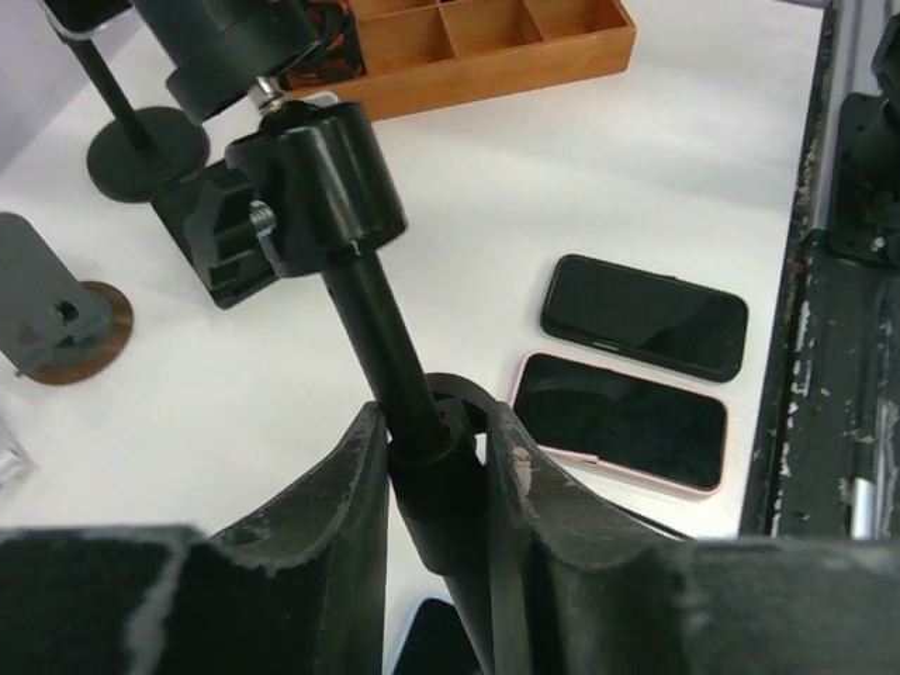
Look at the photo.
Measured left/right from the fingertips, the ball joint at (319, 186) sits 20 millimeters to the left.
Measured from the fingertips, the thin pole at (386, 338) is 38 millimeters away.
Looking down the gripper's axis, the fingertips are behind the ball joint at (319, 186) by 7 millimeters.
